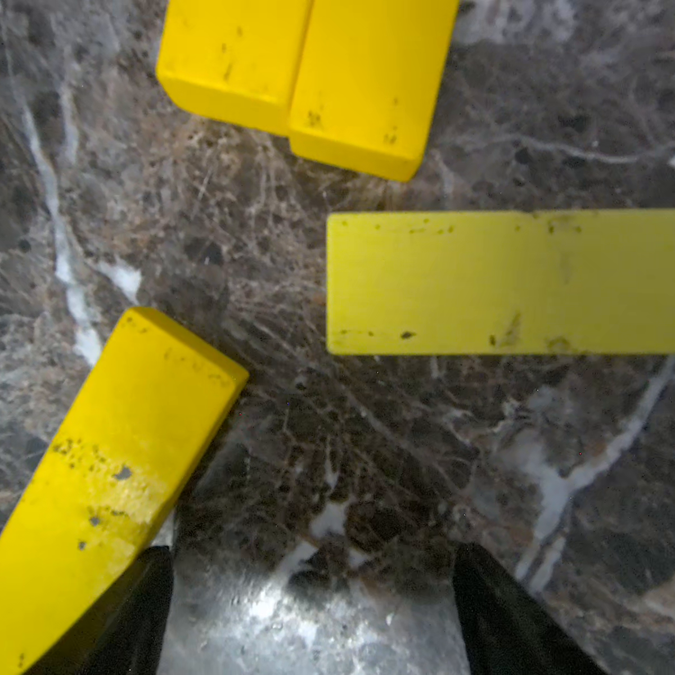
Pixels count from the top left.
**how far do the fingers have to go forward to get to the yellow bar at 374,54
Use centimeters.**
around 3.3 cm

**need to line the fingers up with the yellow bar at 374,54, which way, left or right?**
right

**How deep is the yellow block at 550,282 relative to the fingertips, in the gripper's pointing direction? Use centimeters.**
around 1.6 cm

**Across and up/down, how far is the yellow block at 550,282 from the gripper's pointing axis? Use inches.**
2.0 in right, 2.5 in up

